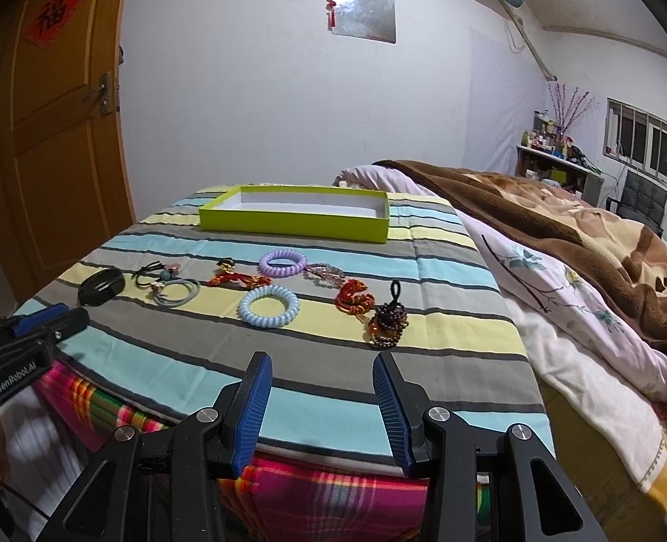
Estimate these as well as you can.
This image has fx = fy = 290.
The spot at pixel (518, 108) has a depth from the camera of 1.731 meters.
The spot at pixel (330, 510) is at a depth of 0.109 meters.
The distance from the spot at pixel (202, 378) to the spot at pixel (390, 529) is 0.155 meters.
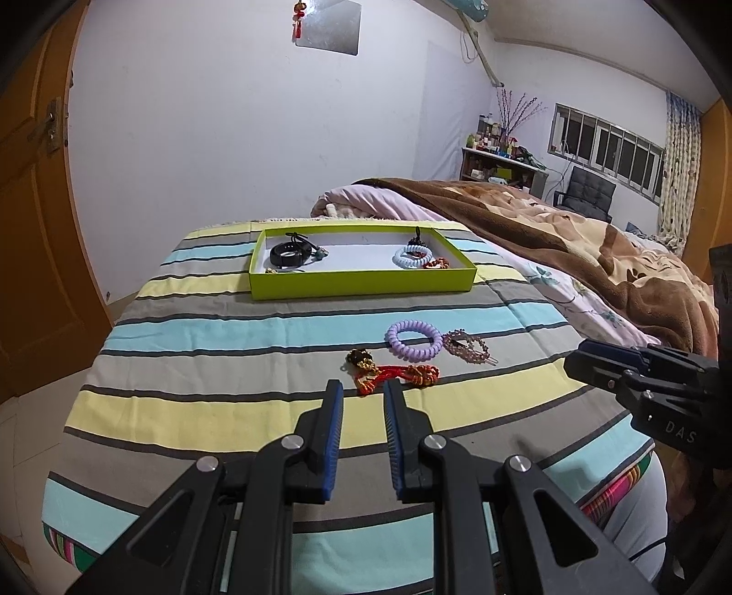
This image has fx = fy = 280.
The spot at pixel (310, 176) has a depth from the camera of 1.363 meters.
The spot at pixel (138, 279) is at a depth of 1.005 meters.
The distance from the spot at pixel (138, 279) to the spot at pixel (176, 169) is 0.535 meters.
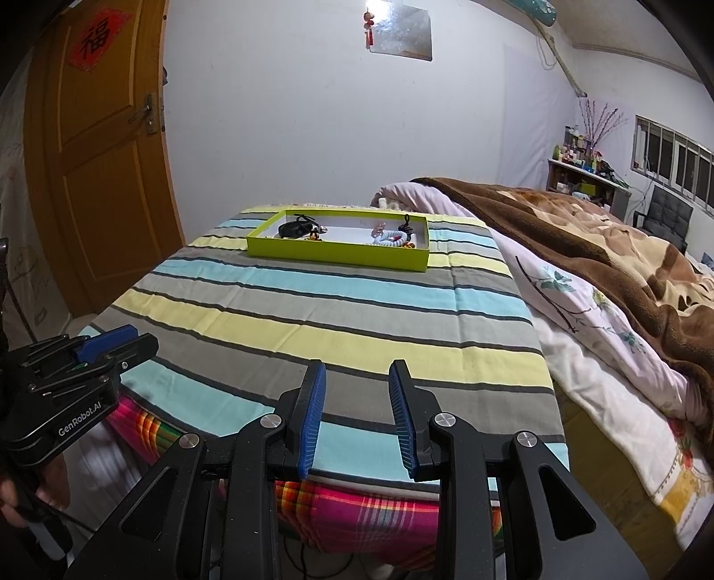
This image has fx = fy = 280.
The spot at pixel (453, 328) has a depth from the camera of 0.276 meters.
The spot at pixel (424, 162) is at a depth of 1.481 meters.
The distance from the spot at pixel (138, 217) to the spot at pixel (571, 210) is 1.926 meters.
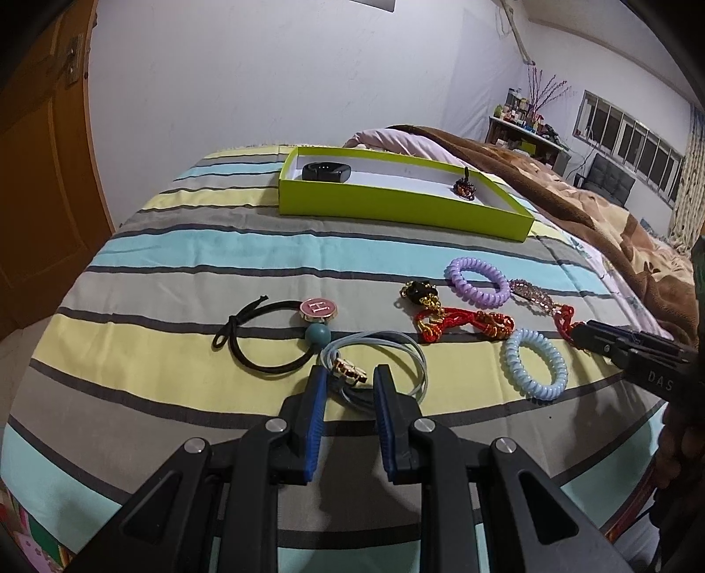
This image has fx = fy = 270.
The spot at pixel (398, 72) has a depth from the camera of 1.112 meters.
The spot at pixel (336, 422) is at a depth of 0.112 meters.
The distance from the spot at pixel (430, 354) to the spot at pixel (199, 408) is 0.123 meters.
